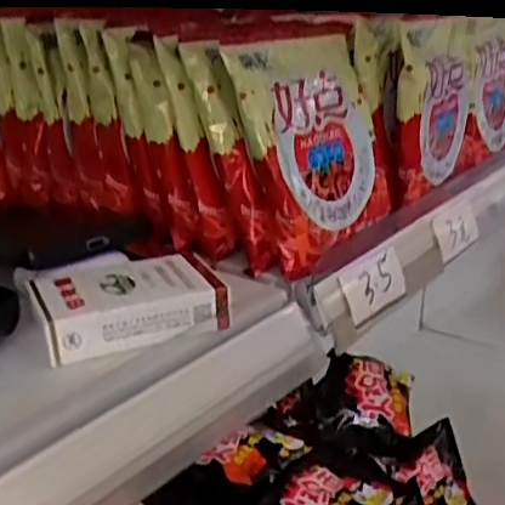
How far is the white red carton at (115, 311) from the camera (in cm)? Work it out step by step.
Edges: (40, 322), (221, 280)
True size ≈ 9.2 cm
Size in the image = √((221 − 40)² + (322 − 280)²) = 186 px
Focal length ≈ 780 px
Distance = focal length × true size / size in the image = 780 × 9.2 / 186 = 38.6 cm
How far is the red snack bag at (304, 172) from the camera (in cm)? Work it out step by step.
Edges: (239, 43), (305, 276)
True size ≈ 15.1 cm
Size in the image = √((305 − 239)² + (276 − 43)²) = 242 px
Distance = focal length × true size / size in the image = 780 × 15.1 / 242 = 48.7 cm
